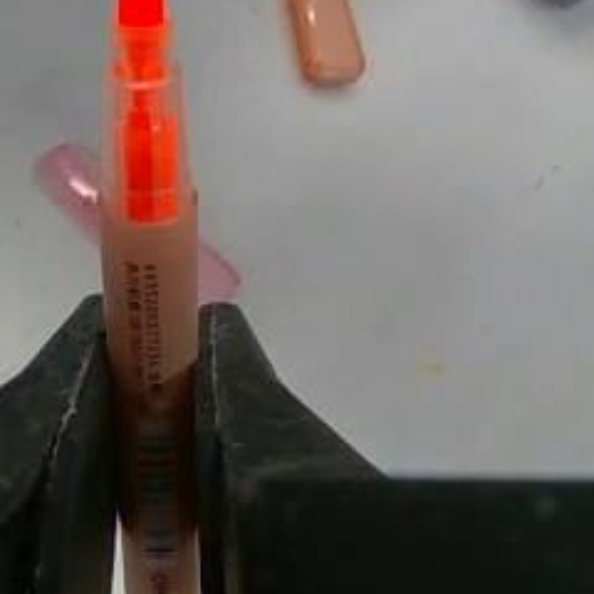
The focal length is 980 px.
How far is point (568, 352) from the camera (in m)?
0.410
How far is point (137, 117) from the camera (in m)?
0.098
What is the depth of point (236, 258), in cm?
37.5
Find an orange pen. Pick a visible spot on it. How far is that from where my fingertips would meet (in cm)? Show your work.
Where the fingertips would meet: at (164, 324), depth: about 14.9 cm
Orange pen: at (149, 194), depth: about 10.2 cm
Ahead = object depth - fingertip depth = 10.2 - 14.9 = -4.7 cm
Right of the fingertips: about 0.0 cm
Down from the fingertips: about -1.9 cm
Distance = sqrt(ahead^2 + right^2 + down^2) = sqrt((-4.7)^2 + 0.0^2 + (-1.9)^2) = 5.1 cm
